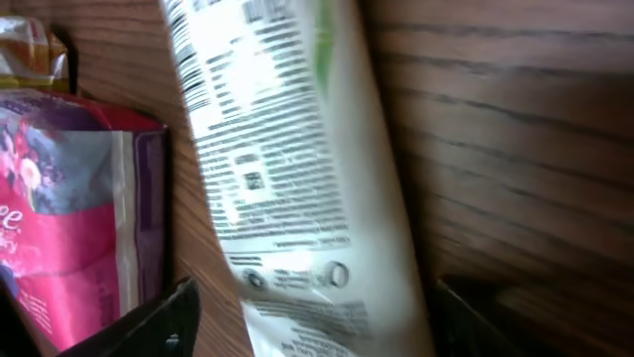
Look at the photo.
To reach the barcode located at 190,68 from the image centre, should the gripper move away from or towards the image's left edge?
[1] away from [2] towards
[2]
Is the right half of the image free of the barcode located at 190,68?
[1] no [2] yes
[2]
